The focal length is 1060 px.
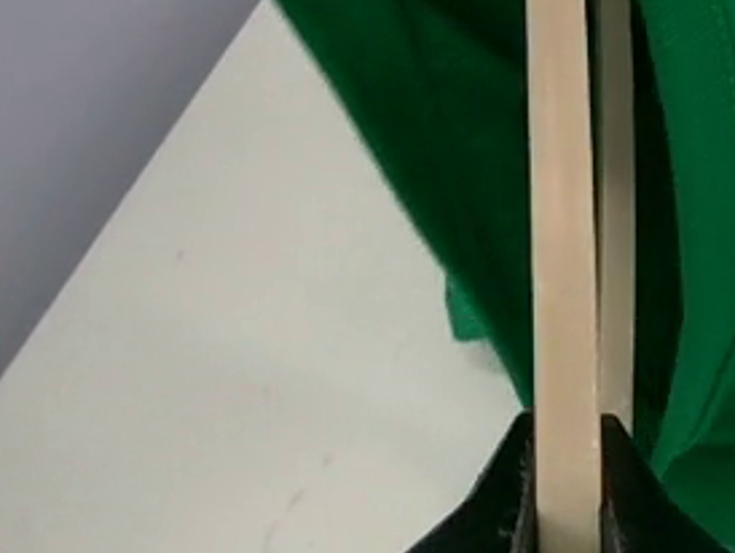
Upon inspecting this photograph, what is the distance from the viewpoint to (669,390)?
7.07 inches

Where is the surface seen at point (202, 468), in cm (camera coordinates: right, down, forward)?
(-8.1, 9.8, 56.0)

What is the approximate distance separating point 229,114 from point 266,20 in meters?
0.077

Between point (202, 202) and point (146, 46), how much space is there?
0.480 feet

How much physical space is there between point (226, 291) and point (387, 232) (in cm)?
10.5

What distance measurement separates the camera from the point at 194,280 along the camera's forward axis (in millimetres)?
639

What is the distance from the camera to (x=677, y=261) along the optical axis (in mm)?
168

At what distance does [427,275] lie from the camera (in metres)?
0.538

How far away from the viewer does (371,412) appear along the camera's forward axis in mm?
515

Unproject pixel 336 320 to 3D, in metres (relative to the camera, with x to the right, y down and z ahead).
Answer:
(-0.014, 0.023, 0.558)

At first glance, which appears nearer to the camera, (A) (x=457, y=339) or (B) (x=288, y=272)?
(A) (x=457, y=339)

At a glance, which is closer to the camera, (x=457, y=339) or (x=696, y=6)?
(x=696, y=6)

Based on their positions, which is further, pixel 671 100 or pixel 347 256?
pixel 347 256

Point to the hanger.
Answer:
(540, 36)

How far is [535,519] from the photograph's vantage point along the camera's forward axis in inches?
4.15

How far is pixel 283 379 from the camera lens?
0.559 meters

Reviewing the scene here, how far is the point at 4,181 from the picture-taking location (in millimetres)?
717

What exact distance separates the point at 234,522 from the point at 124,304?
185 millimetres
